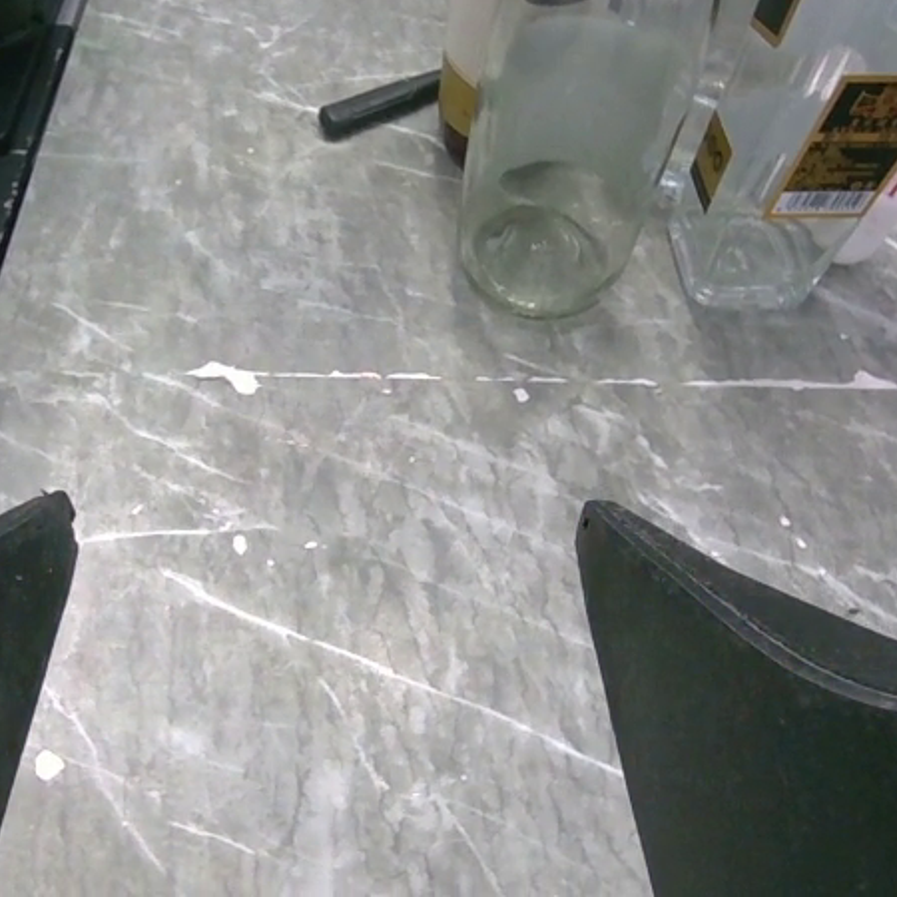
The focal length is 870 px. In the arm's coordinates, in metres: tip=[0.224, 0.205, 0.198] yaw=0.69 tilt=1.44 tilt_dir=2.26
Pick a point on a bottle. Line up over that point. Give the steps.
Bottle: at (604, 0)
Spot straight below the gripper: (333, 752)
Error right in the image ≈ 0.096 m
Error up in the image ≈ 0.233 m
Image right, in the arm's axes = (cos(yaw), sin(yaw)) = (cos(0.69), sin(0.69)) = (0.771, 0.637)
Image up, in the arm's axes = (-sin(yaw), cos(yaw)) = (-0.637, 0.771)
Move = error right × image right + error up × image up = 0.096 × (0.771, 0.637) + 0.233 × (-0.637, 0.771) = (-0.074, 0.241) m
Goal = tip + move = (0.224, 0.205) + (-0.074, 0.241) = (0.150, 0.446) m
Length of the move = √((-0.074)² + 0.241²) = 0.252 m
Lined up already (within 0.02 m)? 0.252 ≥ 0.02, so no
